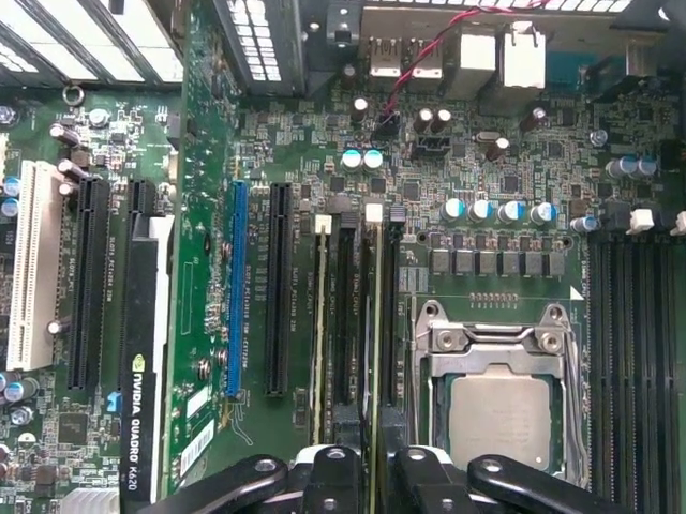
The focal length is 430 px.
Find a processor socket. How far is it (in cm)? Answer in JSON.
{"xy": [498, 407], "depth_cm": 18.0}
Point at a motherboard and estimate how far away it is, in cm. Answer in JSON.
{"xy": [482, 161], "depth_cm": 19.4}
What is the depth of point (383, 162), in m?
0.193
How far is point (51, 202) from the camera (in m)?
0.178
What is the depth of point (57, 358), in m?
0.182
